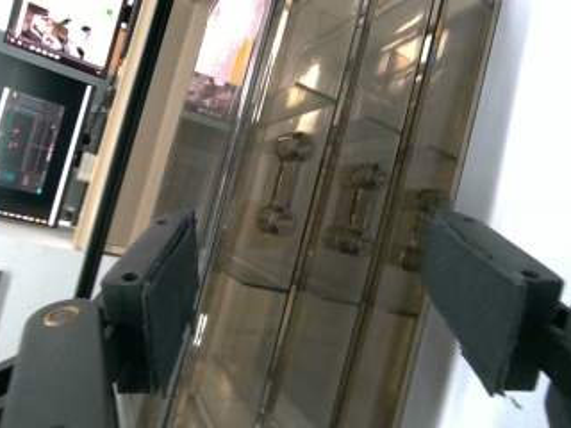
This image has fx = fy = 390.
**Depth to the surface at column 65, row 20, please.**
Approx. 1.4m

**From this vantage point, how far off is the surface at column 95, row 61?**
Approx. 1.4m

**Could you check which is nearer to the camera, the surface at column 29, row 172 or the surface at column 525, row 147?**
The surface at column 525, row 147

**The surface at column 45, row 74 closer than 2.8m to the lens?**
Yes

**how about the surface at column 496, row 102, is it farther than 0.1m from the camera**
Yes

**how far between the surface at column 427, row 31 and the surface at column 45, row 74**
Approx. 1.6m

**Give me the direct distance from the surface at column 95, row 61 to the surface at column 29, row 172.**
Approx. 0.5m

